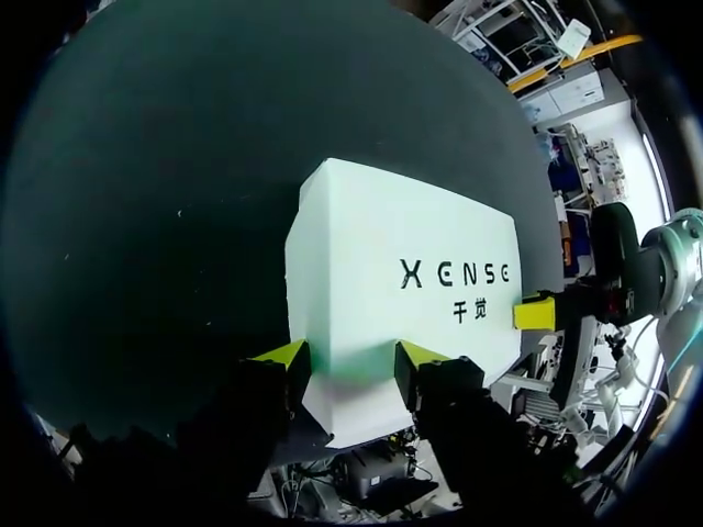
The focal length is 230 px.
From the look of it, the box at (x=363, y=240) is 11 centimeters from the camera.
The range from the camera to point (x=333, y=347) is 10 centimeters.
Depth comparison of point (x=248, y=122) and point (x=482, y=138): the farther is point (x=482, y=138).
In camera coordinates, point (x=247, y=272) has a depth of 12 centimeters.
A string stretched from the box at (x=363, y=240) to point (x=333, y=347) would measure 5 centimeters.
Along the viewing axis, point (x=522, y=365) lies beyond point (x=493, y=192) by 109 centimeters.
